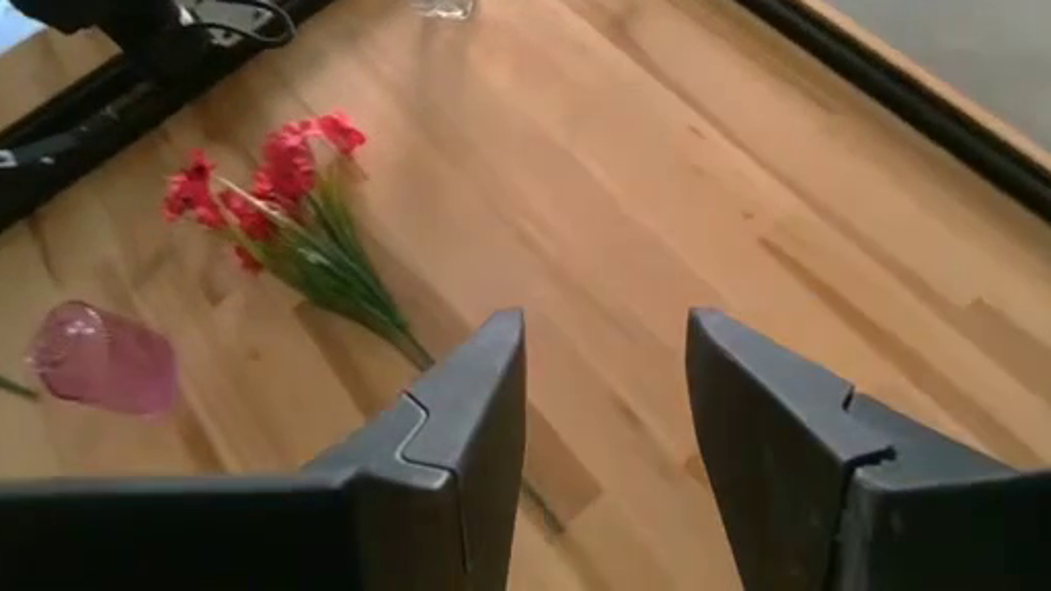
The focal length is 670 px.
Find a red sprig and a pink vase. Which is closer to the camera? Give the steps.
Red sprig: at (267, 189), depth ~ 47.4 cm
Pink vase: at (103, 356), depth ~ 39.7 cm
Comparison: 39.7 < 47.4
Closer: pink vase
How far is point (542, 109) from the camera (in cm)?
50.9
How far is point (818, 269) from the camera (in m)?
0.429
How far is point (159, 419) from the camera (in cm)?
44.4
